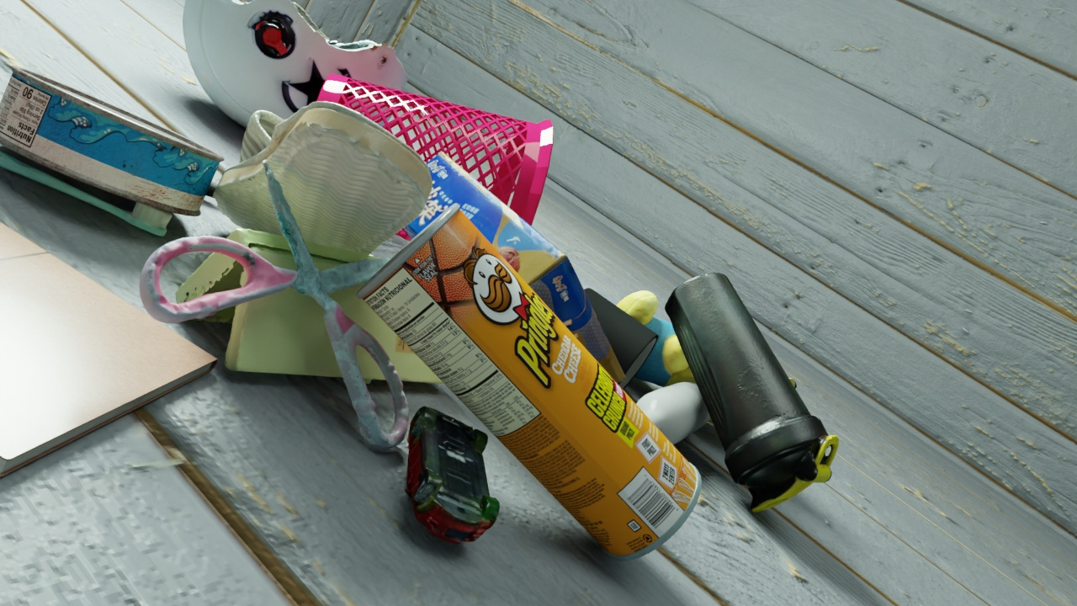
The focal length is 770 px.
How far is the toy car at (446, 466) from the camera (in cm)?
40.1
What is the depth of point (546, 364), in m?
0.408
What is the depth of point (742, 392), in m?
0.690
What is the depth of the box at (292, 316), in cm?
48.7
